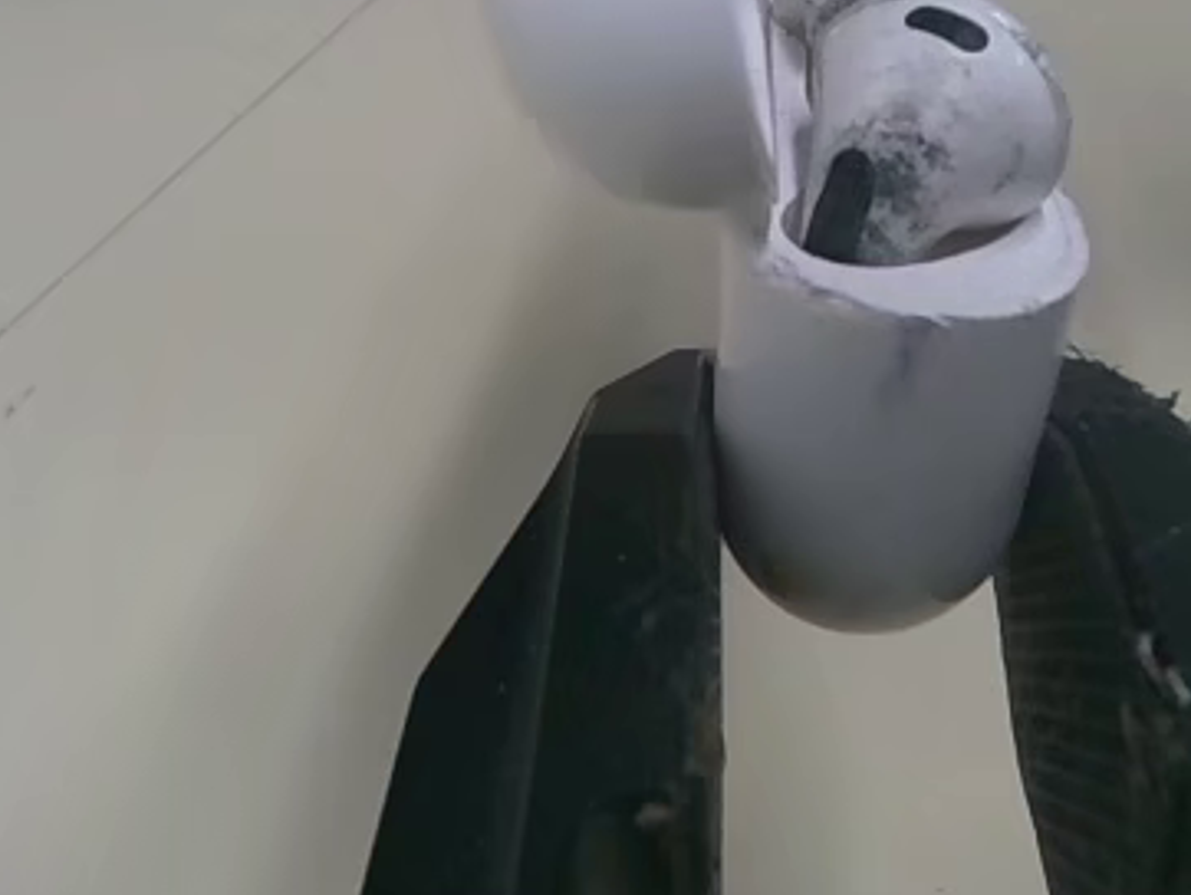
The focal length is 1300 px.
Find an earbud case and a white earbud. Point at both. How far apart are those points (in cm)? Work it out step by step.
Earbud case: at (883, 389), depth ~ 6.8 cm
White earbud: at (939, 110), depth ~ 7.1 cm
Difference across the image ~ 1.5 cm
Depth difference = 7.1 - 6.8 = 0.3 cm
Distance = sqrt(difference across the image**2 + depth difference**2) = sqrt(1.5**2 + 0.3**2) = 1.5 cm
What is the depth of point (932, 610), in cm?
8.0
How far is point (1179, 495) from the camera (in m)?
0.069
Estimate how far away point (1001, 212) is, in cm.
7.0
